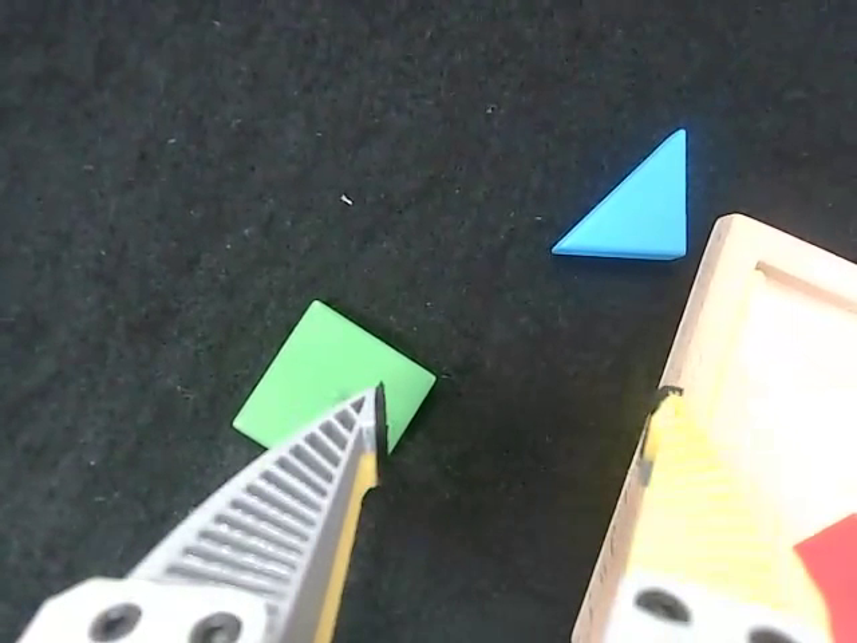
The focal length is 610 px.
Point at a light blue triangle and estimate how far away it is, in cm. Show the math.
Position in the image: (636, 206)
Edge pixels: (615, 188), (681, 257)
Apparent span = √((681 - 615)² + (257 - 188)²) = 95 px
Actual span ≈ 2.5 cm
Distance from the camera = focal length · actual span / apparent span = 610 · 2.5 / 95 = 16.1 cm
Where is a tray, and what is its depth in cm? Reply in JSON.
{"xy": [691, 323], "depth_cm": 16.2}
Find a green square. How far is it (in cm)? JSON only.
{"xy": [334, 374], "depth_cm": 14.5}
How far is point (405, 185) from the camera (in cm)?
16.0
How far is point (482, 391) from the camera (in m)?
0.16
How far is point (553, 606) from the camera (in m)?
0.16
